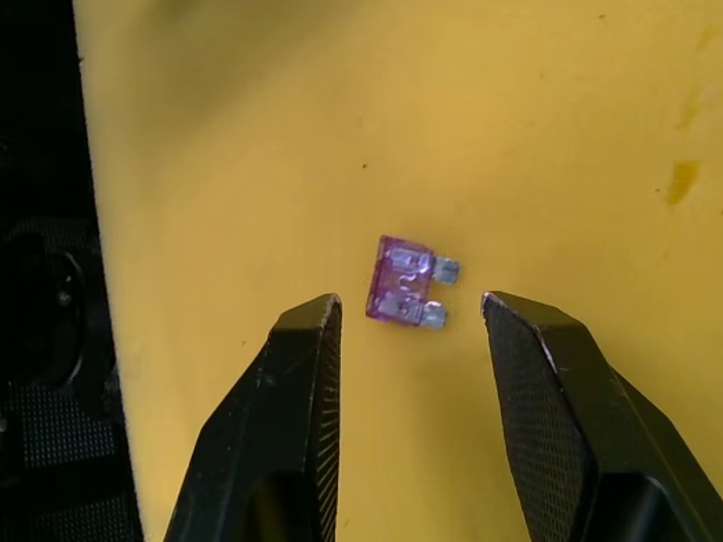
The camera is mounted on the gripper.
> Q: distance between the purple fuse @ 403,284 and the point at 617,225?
4.5cm
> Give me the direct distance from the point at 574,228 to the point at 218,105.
12.3cm
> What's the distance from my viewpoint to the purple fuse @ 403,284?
11.8cm
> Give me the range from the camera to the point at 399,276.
11.9cm
